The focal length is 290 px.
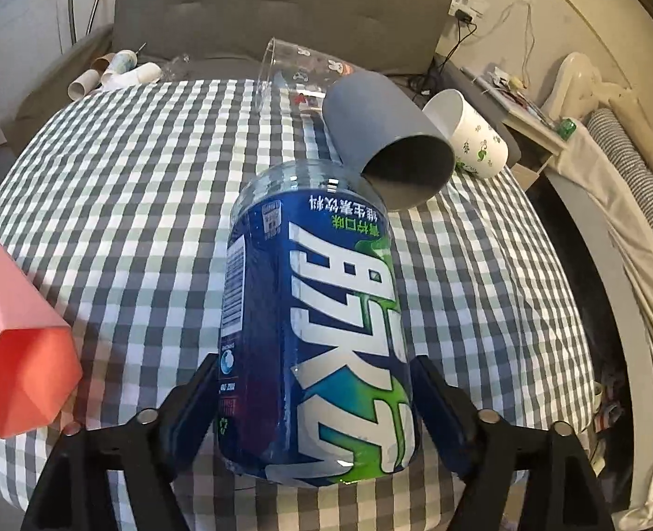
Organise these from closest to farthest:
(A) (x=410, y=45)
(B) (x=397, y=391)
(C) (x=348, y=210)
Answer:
(B) (x=397, y=391) < (C) (x=348, y=210) < (A) (x=410, y=45)

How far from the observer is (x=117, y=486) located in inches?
2.90

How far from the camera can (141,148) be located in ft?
0.59

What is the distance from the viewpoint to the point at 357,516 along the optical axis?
96 millimetres

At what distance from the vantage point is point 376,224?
10.1 centimetres

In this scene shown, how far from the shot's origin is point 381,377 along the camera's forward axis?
0.246 feet

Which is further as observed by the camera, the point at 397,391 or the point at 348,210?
the point at 348,210

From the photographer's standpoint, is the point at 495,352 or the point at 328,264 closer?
the point at 328,264

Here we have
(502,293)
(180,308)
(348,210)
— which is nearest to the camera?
(348,210)

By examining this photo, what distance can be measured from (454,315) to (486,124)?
19.0 cm

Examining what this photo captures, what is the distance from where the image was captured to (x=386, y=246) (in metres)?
0.10

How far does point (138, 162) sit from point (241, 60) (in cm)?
82.1

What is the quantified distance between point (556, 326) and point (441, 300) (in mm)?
143

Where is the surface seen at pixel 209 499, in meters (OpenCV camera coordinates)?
(-0.050, 0.101, 0.086)

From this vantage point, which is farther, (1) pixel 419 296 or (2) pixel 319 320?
(1) pixel 419 296

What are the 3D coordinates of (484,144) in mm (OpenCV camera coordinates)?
(148, -114, 222)

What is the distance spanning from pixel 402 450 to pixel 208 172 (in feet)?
0.63

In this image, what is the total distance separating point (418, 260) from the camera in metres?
0.18

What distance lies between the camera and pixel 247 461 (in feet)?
0.21

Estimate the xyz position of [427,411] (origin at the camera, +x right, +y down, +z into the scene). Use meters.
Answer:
(0.035, 0.049, 0.085)

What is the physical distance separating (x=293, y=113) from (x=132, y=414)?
0.830 feet

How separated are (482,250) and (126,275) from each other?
24.9 centimetres

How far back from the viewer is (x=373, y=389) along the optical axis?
2.84 inches
